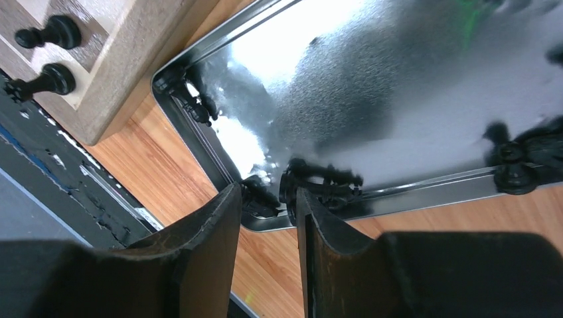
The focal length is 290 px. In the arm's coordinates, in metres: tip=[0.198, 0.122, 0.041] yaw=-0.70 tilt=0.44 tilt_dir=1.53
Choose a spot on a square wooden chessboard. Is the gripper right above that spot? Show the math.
Square wooden chessboard: at (137, 31)
Where the gripper would land: (283, 163)
Error right in the picture ≈ -0.060 m
Error up in the picture ≈ 0.076 m
Picture right, in the arm's axes = (cos(yaw), sin(yaw)) = (cos(-0.70), sin(-0.70)) = (0.765, -0.644)
Picture up, in the arm's axes = (-sin(yaw), cos(yaw)) = (0.644, 0.765)
Move = error right · picture right + error up · picture up = -0.060 · (0.765, -0.644) + 0.076 · (0.644, 0.765) = (0.003, 0.097) m
Goal = tip + move = (0.198, 0.122) + (0.003, 0.097) = (0.201, 0.219) m
Distance to move = √(0.003² + 0.097²) = 0.097 m
Lined up (within 0.02 m)? 0.097 ≥ 0.02, so no
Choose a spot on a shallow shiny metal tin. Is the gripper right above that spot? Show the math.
Shallow shiny metal tin: at (364, 86)
Where the gripper would land: (283, 163)
Error right in the picture ≈ 0.042 m
Error up in the picture ≈ 0.051 m
Picture right, in the arm's axes = (cos(yaw), sin(yaw)) = (cos(-0.70), sin(-0.70)) = (0.765, -0.644)
Picture up, in the arm's axes = (-sin(yaw), cos(yaw)) = (0.644, 0.765)
Move = error right · picture right + error up · picture up = 0.042 · (0.765, -0.644) + 0.051 · (0.644, 0.765) = (0.065, 0.012) m
Goal = tip + move = (0.198, 0.122) + (0.065, 0.012) = (0.263, 0.134) m
Distance to move = √(0.065² + 0.012²) = 0.066 m
Lined up (within 0.02 m)? 0.066 ≥ 0.02, so no
